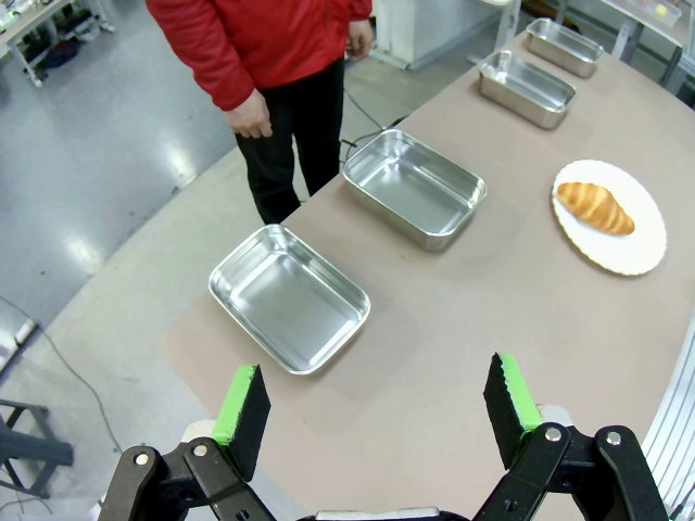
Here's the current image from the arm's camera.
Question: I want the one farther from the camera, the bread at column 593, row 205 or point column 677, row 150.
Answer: point column 677, row 150

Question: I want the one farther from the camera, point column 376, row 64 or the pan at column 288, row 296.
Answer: point column 376, row 64

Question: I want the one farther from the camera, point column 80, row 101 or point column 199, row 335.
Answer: point column 80, row 101

